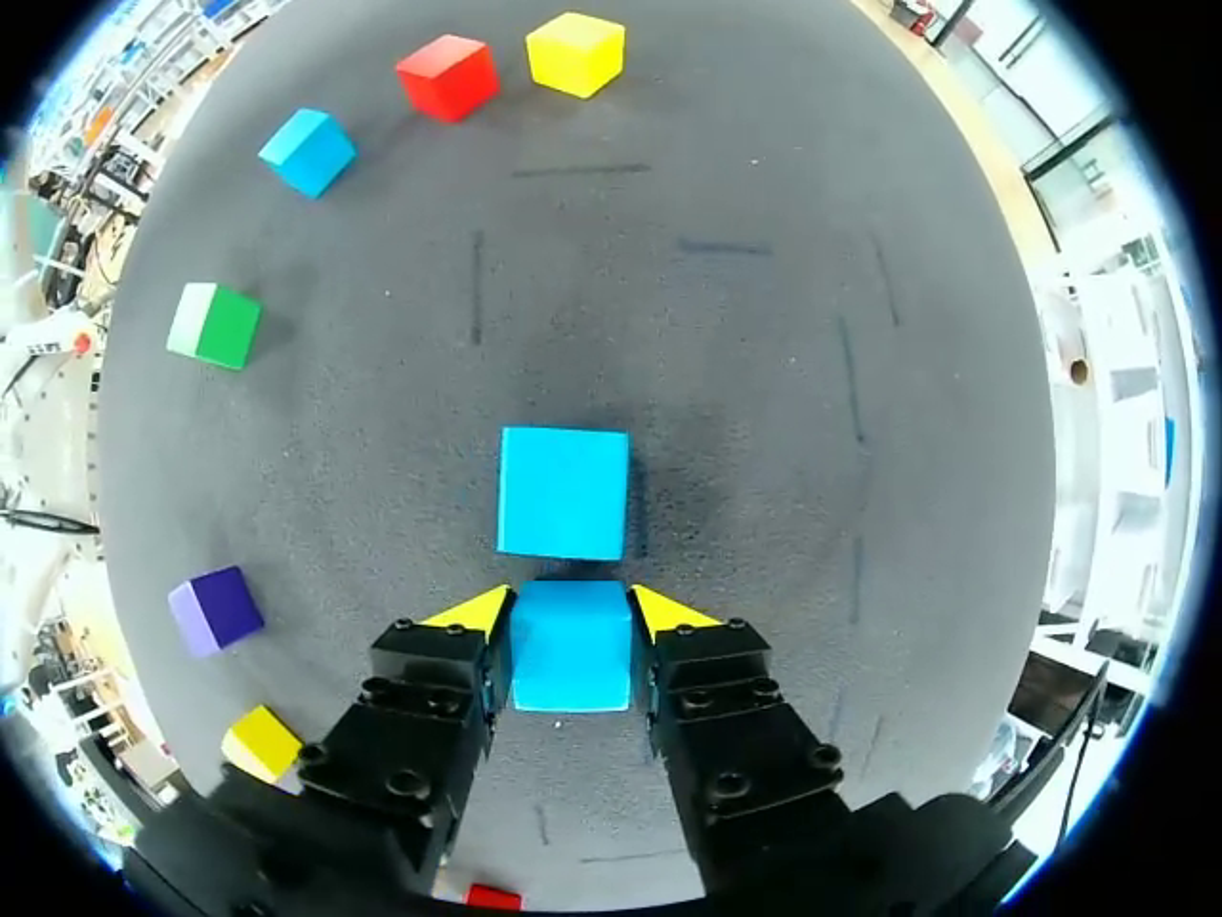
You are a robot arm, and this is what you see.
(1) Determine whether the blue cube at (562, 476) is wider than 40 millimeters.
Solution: No
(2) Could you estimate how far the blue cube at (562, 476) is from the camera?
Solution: Roughly 89 millimeters
